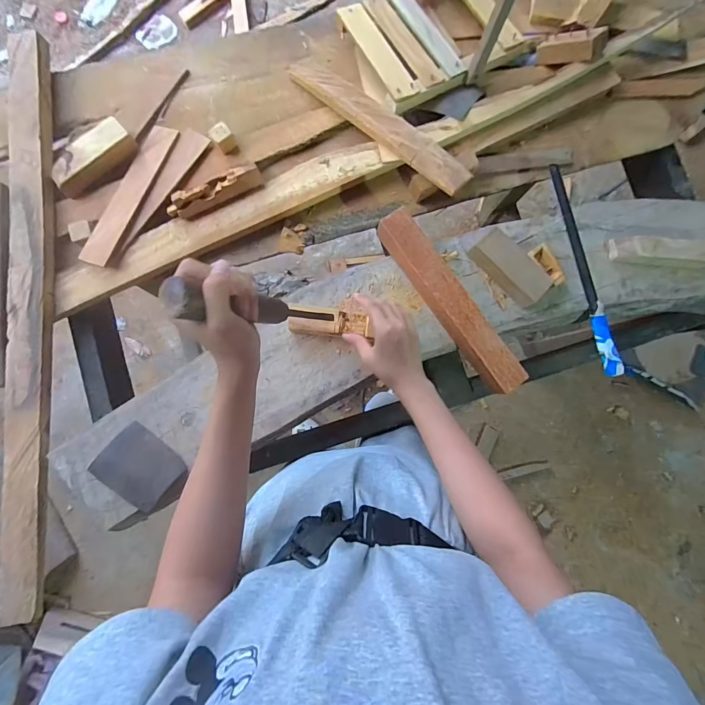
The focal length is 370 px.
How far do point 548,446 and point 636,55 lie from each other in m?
1.069

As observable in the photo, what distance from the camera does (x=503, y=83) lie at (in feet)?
2.058

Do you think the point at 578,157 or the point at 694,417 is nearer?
the point at 578,157

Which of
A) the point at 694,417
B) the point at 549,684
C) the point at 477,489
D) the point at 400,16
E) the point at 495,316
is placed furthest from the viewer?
the point at 694,417

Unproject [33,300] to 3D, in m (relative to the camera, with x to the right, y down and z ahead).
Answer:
(-0.472, -0.076, 0.549)

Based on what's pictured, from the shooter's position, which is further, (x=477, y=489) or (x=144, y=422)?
(x=144, y=422)

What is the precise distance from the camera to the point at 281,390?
1.712 ft

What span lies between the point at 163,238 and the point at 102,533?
1.083 m

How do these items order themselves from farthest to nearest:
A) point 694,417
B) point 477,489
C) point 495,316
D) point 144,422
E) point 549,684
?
point 694,417 > point 495,316 > point 144,422 > point 477,489 > point 549,684

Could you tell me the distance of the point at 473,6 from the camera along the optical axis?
637 mm

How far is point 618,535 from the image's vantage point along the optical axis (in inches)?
51.28

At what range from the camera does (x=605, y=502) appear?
51.22 inches

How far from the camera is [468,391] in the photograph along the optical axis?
0.624 m

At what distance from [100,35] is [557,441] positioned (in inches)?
88.60

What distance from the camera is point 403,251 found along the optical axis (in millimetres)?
507

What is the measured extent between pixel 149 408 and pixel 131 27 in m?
1.642

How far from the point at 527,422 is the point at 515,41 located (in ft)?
3.475

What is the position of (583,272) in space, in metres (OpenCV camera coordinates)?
(0.357, -0.124, 0.572)

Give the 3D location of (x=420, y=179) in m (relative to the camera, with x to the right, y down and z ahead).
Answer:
(0.107, -0.274, 0.586)

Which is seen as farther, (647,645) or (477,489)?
(477,489)

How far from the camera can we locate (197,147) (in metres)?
0.613

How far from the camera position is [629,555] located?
1.298 m

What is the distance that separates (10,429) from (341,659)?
1.856 feet
